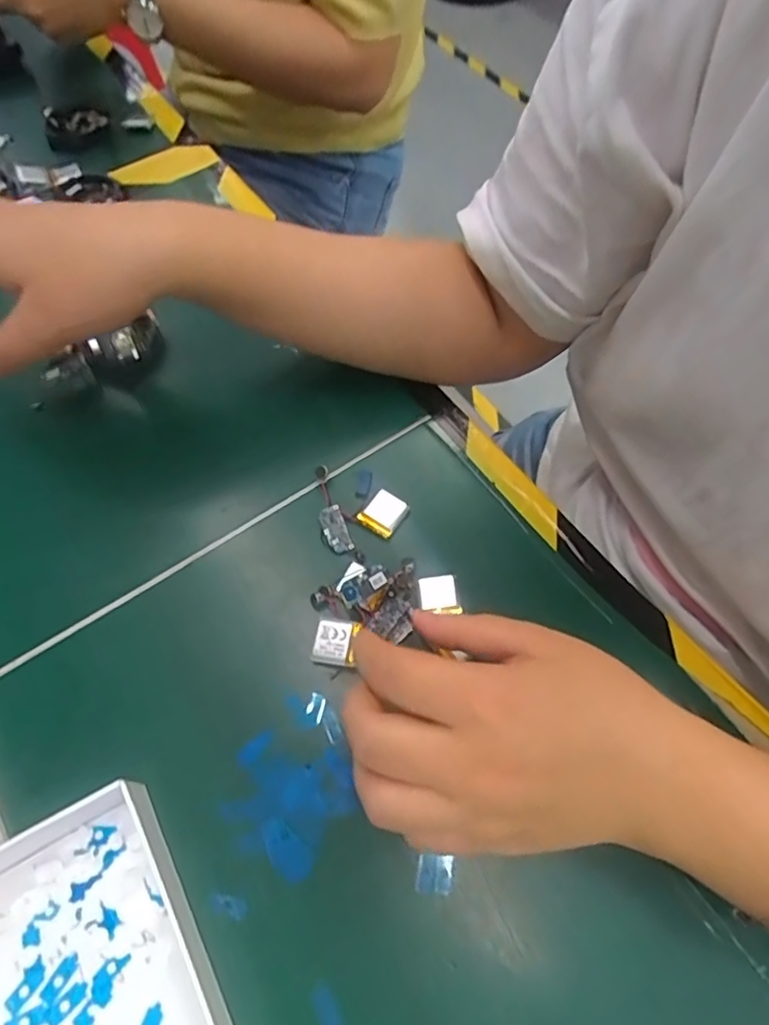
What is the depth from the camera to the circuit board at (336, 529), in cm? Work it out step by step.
Opposite edges: (325, 507), (342, 555)
Actual size parallel to the image plane ≈ 2.8 cm
Size in the image = √((342 - 325)² + (555 - 507)²) = 51 px
Focal length ≈ 580 px
Depth = focal length × actual size / size in the image = 580 × 2.8 / 51 = 31.8 cm
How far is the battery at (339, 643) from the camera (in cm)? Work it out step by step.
Opposite edges: (340, 620), (333, 667)
Actual size parallel to the image plane ≈ 2.3 cm
Size in the image = √((340 - 333)² + (667 - 620)²) = 48 px
Depth = focal length × actual size / size in the image = 580 × 2.3 / 48 = 27.8 cm
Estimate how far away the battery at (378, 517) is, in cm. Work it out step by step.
Opposite edges: (394, 495), (369, 530)
Actual size parallel to the image plane ≈ 2.4 cm
Size in the image = √((394 - 369)² + (530 - 495)²) = 43 px
Depth = focal length × actual size / size in the image = 580 × 2.4 / 43 = 32.4 cm
